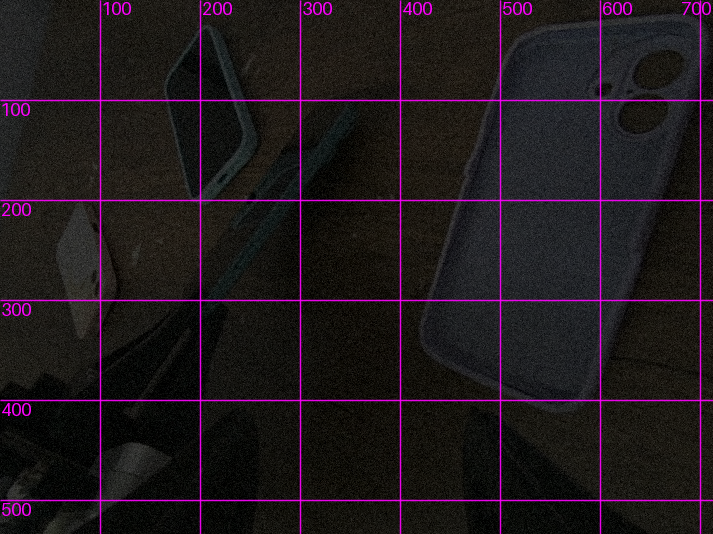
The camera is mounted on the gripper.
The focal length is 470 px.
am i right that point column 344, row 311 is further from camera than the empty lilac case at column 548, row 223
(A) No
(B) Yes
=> B
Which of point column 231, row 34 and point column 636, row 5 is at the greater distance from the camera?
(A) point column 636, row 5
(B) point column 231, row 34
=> B
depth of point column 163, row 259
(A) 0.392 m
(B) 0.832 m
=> A
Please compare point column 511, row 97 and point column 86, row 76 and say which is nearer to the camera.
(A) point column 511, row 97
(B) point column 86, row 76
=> A
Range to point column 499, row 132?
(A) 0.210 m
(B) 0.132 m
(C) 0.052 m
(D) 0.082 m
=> A
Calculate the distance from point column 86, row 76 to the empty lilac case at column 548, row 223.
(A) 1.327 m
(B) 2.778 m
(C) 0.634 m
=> C
